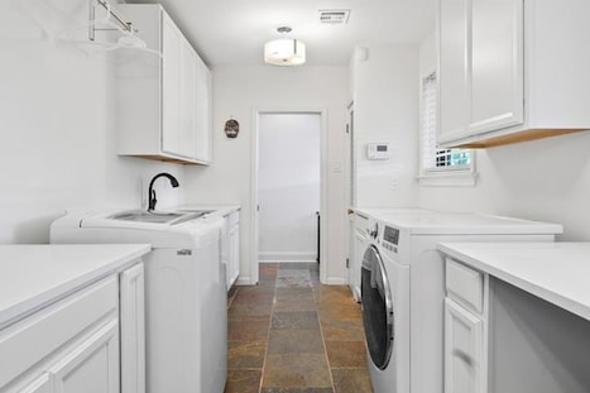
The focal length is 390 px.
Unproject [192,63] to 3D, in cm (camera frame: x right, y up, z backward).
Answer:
(-91, 118, -342)

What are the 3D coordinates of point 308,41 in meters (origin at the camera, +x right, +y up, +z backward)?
(0.13, 1.43, -3.54)

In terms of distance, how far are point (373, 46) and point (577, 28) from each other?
2351mm

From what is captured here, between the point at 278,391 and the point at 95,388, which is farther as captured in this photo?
the point at 278,391

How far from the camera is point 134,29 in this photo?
8.56ft

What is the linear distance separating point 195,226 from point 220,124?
285 centimetres

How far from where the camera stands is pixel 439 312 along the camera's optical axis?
1571 millimetres

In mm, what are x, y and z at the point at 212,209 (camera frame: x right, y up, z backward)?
(-771, -118, -3620)

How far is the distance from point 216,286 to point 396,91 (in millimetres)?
2644

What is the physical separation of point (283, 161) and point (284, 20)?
2837 mm

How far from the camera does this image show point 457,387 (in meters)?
1.42

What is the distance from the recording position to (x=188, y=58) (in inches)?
130

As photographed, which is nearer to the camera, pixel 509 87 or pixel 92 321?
pixel 92 321

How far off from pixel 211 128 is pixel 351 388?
3.14m

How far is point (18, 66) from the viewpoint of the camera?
166 cm

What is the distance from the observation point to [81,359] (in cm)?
111

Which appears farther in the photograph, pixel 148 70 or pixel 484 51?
pixel 148 70

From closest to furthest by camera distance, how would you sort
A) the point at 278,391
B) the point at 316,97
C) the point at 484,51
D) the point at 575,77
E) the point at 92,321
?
1. the point at 92,321
2. the point at 575,77
3. the point at 484,51
4. the point at 278,391
5. the point at 316,97

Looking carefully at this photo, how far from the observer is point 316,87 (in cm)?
435

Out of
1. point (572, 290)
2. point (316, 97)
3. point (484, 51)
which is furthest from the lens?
point (316, 97)

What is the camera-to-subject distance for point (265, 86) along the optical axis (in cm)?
437

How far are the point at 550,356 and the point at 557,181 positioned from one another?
0.85 meters

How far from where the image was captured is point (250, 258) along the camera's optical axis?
4400mm
